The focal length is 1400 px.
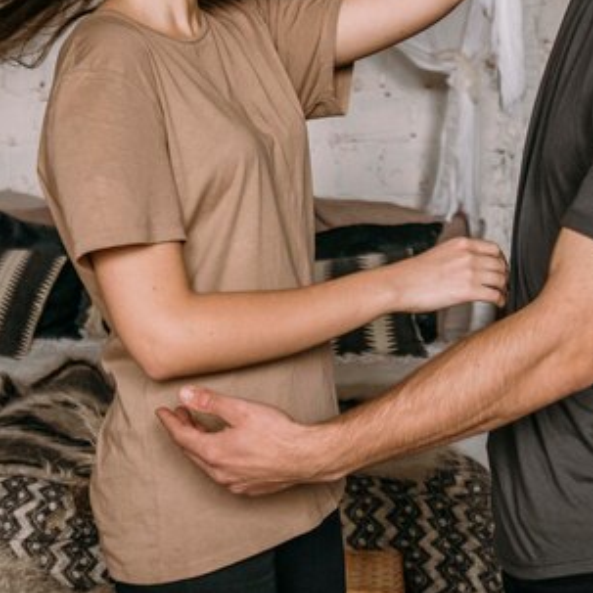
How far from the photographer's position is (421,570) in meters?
2.77

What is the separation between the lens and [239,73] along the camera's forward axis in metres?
1.70

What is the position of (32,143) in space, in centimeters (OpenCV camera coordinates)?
(-91, -53, 486)

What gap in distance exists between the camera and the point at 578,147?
5.12 feet

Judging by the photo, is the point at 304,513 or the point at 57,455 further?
the point at 57,455

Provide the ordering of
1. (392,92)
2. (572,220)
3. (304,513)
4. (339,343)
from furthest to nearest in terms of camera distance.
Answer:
1. (392,92)
2. (339,343)
3. (304,513)
4. (572,220)

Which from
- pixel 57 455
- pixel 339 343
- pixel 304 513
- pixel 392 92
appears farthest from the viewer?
pixel 392 92

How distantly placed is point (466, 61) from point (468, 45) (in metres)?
0.05

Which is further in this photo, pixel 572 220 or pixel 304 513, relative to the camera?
pixel 304 513

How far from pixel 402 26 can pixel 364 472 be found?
4.47 ft

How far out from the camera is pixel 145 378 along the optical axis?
160 centimetres

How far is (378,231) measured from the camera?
13.7 feet

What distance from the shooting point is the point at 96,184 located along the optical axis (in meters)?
1.46

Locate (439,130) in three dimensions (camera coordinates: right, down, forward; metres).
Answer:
(0.48, -0.56, 4.69)

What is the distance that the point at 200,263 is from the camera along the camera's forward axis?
1.59 m

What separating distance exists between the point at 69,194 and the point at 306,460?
0.37m

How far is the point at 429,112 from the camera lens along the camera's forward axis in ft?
15.4

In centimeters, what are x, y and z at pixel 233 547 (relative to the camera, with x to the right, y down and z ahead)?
(-7, 28, 160)

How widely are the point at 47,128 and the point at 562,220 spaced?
571mm

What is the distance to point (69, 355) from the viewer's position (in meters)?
3.97

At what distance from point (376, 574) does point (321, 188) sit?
240 cm

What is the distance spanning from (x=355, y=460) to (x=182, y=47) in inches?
20.5

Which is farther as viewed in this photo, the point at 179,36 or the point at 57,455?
the point at 57,455
